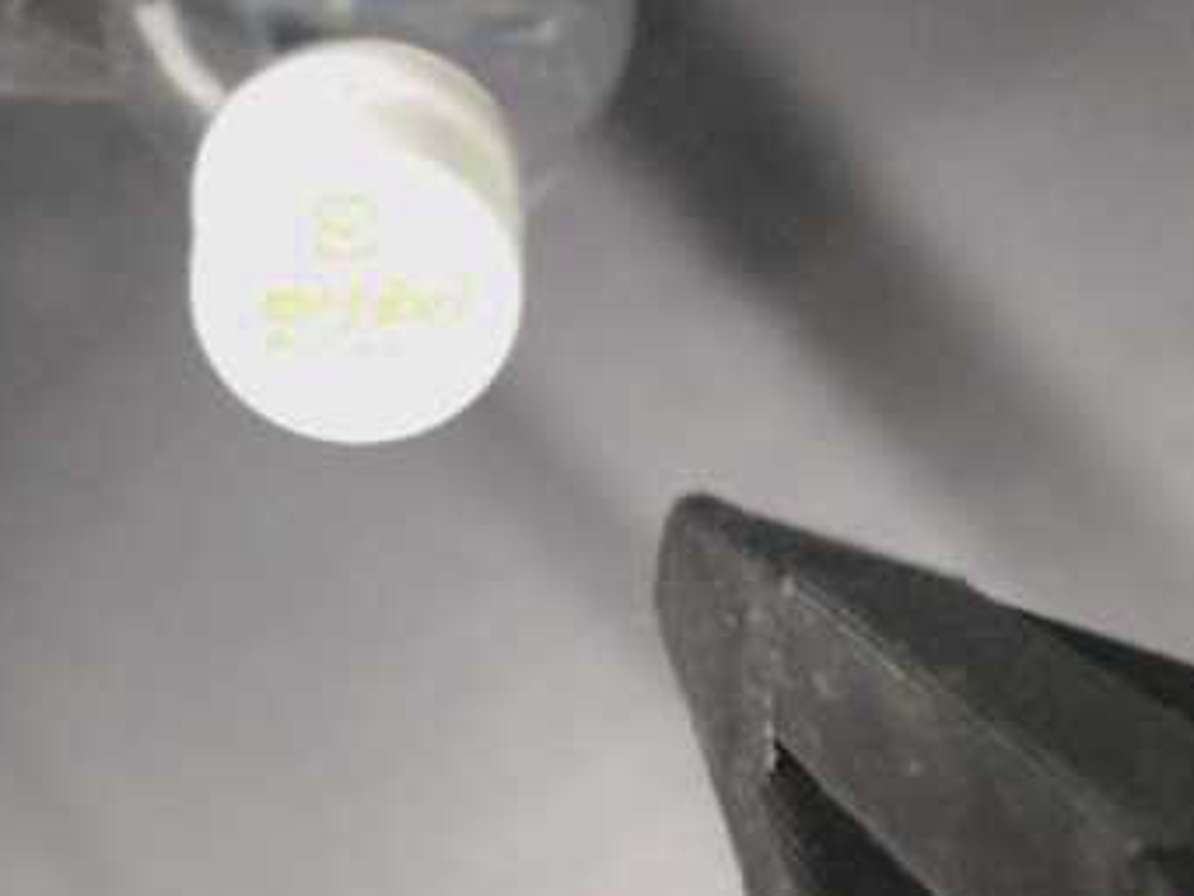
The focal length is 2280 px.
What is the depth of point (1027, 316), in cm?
39.5
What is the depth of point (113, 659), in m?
0.452
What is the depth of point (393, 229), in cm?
19.6
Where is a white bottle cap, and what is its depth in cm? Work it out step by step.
Location: (355, 250)
Edges: (357, 40), (357, 442)
Apparent size = 442 - 40 = 402 px
True size ~ 3.6 cm
Depth = focal length * true size / apparent size = 2280 * 3.6 / 402 = 20.4 cm
